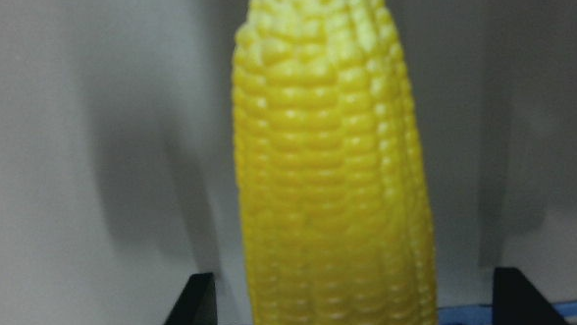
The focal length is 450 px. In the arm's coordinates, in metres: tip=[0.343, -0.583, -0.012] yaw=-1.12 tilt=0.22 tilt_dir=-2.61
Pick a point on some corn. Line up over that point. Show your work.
Corn: pixel (336, 213)
Spot straight below the gripper: (350, 280)
Error right in the image ≈ -0.007 m
Error up in the image ≈ 0.059 m
Image right, in the arm's axes = (cos(yaw), sin(yaw)) = (cos(-1.12), sin(-1.12)) = (0.436, -0.900)
Image up, in the arm's axes = (-sin(yaw), cos(yaw)) = (0.900, 0.436)
Move = error right * image right + error up * image up = -0.007 * (0.436, -0.900) + 0.059 * (0.900, 0.436) = (0.050, 0.032) m
Goal = tip + move = (0.343, -0.583) + (0.050, 0.032) = (0.393, -0.551) m
Length of the move = sqrt(0.050^2 + 0.032^2) = 0.059 m
Lined up already (within 0.02 m)? 0.059 >= 0.02, so no
